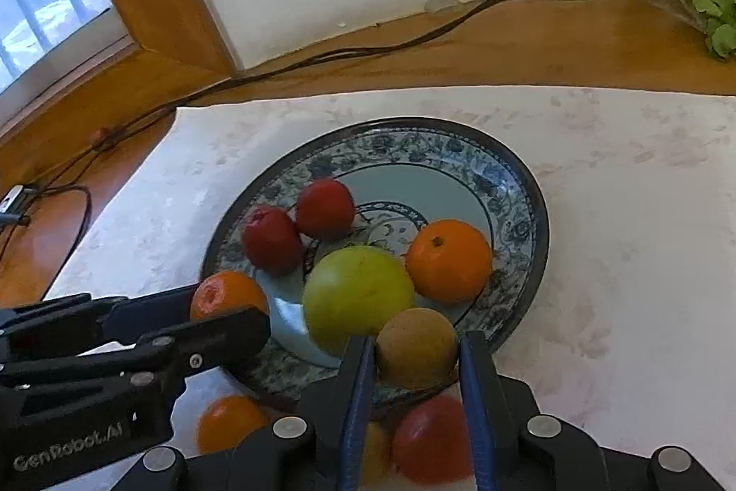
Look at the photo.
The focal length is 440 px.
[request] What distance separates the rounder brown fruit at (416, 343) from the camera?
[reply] ~11.1 cm.
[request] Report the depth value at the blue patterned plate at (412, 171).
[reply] ~24.3 cm.
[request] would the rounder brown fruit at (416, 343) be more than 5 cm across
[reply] No.
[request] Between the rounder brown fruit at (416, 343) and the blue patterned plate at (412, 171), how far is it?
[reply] ~14.6 cm.
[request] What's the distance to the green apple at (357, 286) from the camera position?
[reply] ~15.3 cm.
